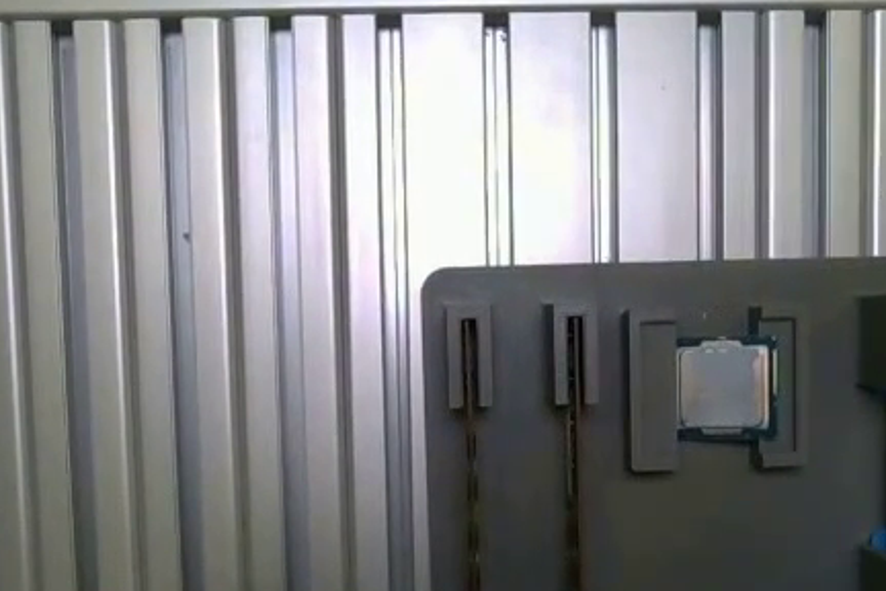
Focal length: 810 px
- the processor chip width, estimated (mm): 32
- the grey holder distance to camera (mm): 299
